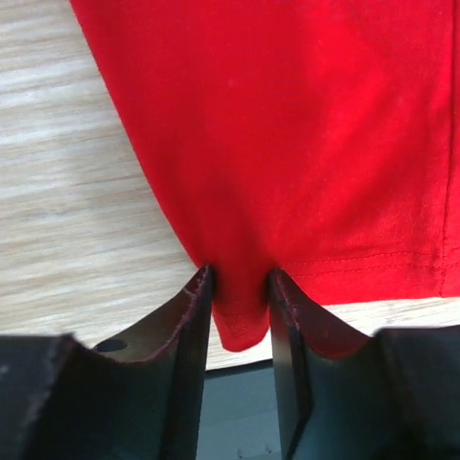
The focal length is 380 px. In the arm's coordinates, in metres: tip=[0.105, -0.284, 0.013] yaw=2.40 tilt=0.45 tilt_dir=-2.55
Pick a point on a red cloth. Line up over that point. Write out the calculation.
Red cloth: at (359, 146)
Going straight down, the gripper lands at: (242, 278)
Gap right in the picture ≈ 0.041 m
Gap up in the picture ≈ 0.052 m
Picture right, in the arm's axes = (cos(yaw), sin(yaw)) = (cos(2.40), sin(2.40)) = (-0.737, 0.675)
Picture up, in the arm's axes = (-sin(yaw), cos(yaw)) = (-0.675, -0.737)
Move = gap right × picture right + gap up × picture up = 0.041 × (-0.737, 0.675) + 0.052 × (-0.675, -0.737) = (-0.065, -0.011) m
Goal = tip + move = (0.105, -0.284) + (-0.065, -0.011) = (0.040, -0.295) m
Length of the move = √((-0.065)² + (-0.011)²) = 0.066 m
Lined up already (within 0.02 m)? 0.066 ≥ 0.02, so no
